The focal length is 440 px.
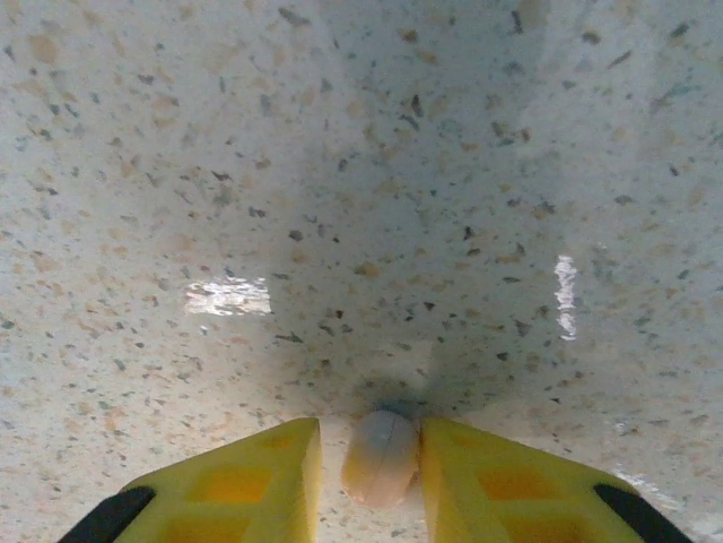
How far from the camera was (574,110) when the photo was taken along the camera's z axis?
0.203ft

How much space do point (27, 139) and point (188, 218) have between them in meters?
0.030

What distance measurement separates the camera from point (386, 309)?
0.082 meters

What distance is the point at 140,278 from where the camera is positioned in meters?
0.086

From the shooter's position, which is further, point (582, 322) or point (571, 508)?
point (582, 322)

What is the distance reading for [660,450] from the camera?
8.9cm

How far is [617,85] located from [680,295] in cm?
3.7

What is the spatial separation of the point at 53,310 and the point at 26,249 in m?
0.014

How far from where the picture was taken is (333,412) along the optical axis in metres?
0.096

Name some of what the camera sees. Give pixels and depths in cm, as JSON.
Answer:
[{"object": "loose pinkish earbud", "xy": [381, 456], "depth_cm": 8.8}]

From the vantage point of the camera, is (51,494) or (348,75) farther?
(51,494)

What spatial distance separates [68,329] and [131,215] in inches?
1.40

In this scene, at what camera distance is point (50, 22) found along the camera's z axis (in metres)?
0.066

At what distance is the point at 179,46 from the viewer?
0.213 feet

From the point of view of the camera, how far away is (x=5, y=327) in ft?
0.320

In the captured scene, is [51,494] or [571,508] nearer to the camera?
[571,508]

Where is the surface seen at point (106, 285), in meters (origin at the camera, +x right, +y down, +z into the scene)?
(-0.051, 0.002, 0.088)

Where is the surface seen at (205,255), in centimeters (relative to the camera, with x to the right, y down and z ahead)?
(-2.9, -0.4, 8.1)
